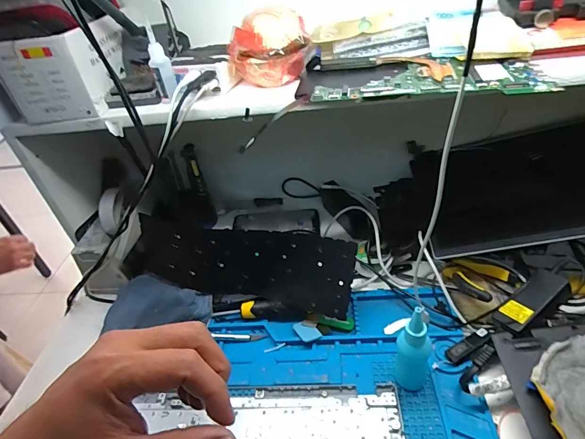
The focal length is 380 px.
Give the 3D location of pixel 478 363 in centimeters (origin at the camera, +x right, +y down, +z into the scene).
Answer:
(21.5, 16.6, 43.7)

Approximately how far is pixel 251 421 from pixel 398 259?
304mm

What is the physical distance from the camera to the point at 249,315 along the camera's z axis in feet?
1.728

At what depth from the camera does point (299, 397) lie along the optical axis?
0.438 m

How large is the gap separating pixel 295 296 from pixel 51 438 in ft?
1.076

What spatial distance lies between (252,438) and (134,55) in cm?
51.7

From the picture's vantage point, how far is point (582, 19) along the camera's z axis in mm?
439

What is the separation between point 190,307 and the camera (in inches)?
21.31

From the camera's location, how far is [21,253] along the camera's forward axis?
3.049ft

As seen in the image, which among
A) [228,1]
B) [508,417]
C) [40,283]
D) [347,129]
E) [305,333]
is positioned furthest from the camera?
[40,283]

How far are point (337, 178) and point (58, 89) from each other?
483mm

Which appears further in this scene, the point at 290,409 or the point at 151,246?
the point at 151,246

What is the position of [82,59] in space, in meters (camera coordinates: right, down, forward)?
(-0.238, -0.182, 0.428)

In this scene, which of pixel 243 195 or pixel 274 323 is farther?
pixel 243 195

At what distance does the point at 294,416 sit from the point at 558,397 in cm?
26.6

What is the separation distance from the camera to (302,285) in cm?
50.7

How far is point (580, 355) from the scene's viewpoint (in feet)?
1.271

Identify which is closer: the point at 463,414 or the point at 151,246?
the point at 463,414

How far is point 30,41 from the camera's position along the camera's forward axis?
1.347 ft

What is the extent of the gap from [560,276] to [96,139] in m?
0.687

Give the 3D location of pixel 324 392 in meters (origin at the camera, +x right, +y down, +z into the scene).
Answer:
(0.037, 0.200, 0.436)

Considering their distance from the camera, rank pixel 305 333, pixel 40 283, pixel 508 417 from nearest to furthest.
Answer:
pixel 508 417 → pixel 305 333 → pixel 40 283

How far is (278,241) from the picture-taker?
0.507m
